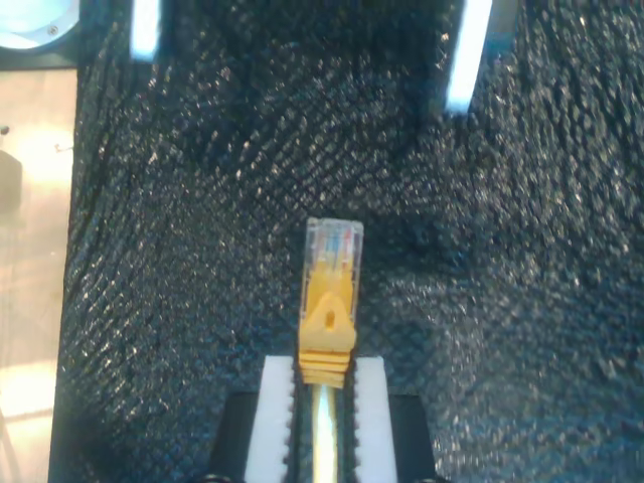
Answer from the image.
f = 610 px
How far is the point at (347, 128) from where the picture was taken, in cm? 40.5 centimetres
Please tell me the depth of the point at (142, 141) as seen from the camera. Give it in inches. 16.5 inches
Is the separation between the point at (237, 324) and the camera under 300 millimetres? nope
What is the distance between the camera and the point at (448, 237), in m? 0.391 metres
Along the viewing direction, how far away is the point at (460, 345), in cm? 38.2 centimetres
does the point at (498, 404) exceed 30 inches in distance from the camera nope
